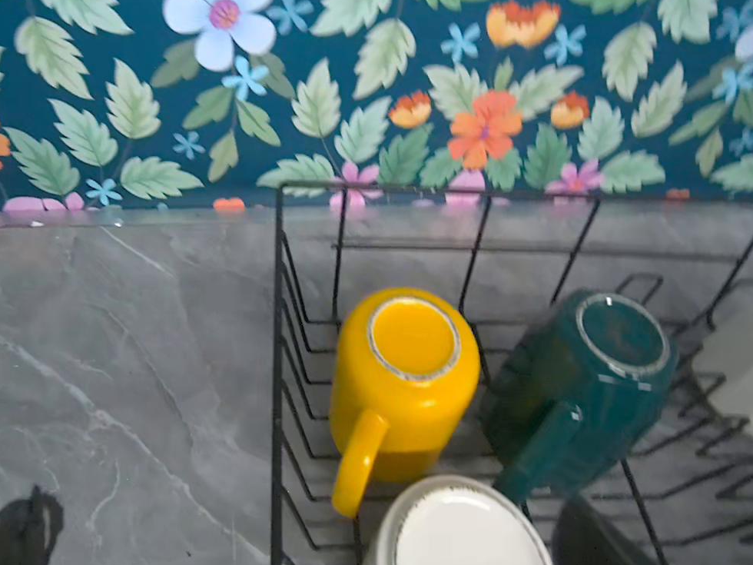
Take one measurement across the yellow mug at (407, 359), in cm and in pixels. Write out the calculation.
True span ≈ 11.4 cm
Edge pixels: (390, 481), (418, 291)
Apparent span = √((418 - 390)² + (481 - 291)²) = 192 px
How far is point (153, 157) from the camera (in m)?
0.498
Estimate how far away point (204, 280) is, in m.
0.462
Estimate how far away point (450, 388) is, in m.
0.272
